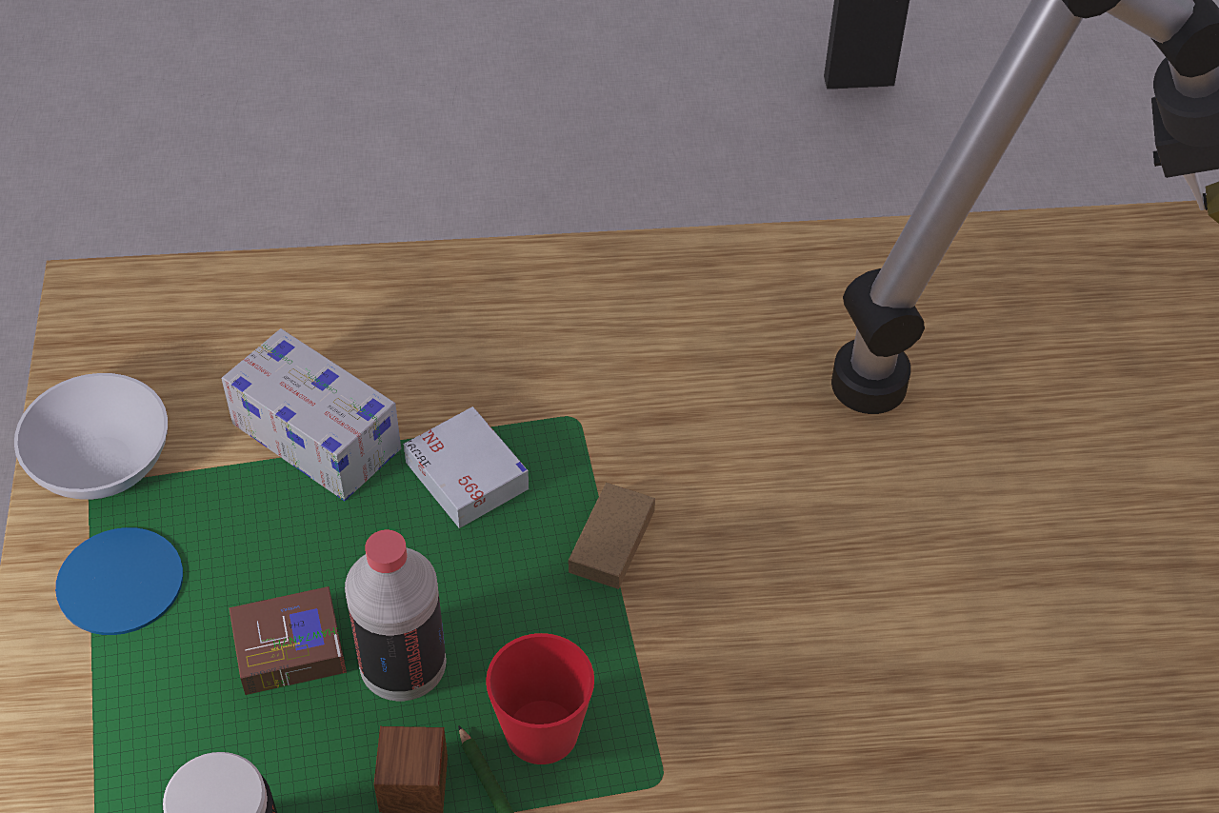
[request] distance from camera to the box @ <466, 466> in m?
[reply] ~1.55 m
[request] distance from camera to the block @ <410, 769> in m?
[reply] ~1.34 m
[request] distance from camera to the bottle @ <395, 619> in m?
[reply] ~1.34 m
